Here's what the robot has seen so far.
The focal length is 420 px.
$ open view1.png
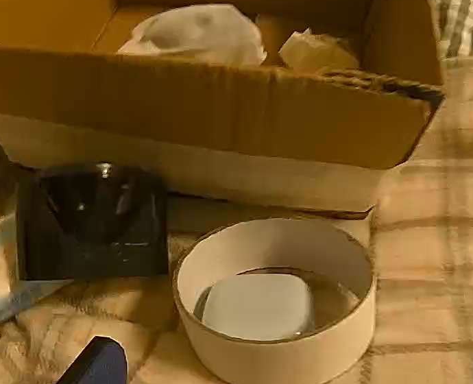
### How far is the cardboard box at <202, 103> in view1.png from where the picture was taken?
~15.8 cm.

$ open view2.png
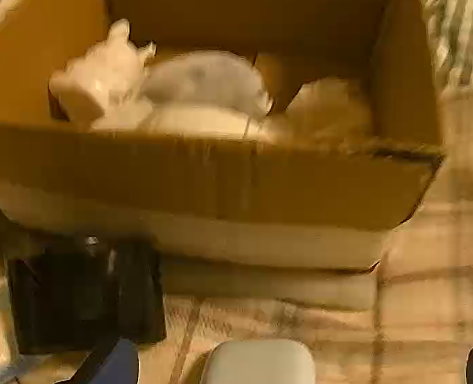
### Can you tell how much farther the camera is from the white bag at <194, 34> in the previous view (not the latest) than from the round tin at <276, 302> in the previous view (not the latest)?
~5.1 cm.

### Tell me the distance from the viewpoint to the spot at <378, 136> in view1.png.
~16.0 cm.

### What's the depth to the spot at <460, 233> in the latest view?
~20.9 cm.

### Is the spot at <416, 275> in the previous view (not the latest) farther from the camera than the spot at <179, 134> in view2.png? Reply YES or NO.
YES.

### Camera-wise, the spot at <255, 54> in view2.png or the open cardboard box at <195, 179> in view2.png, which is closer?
The open cardboard box at <195, 179> in view2.png.

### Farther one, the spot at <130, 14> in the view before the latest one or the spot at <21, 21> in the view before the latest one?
The spot at <130, 14> in the view before the latest one.

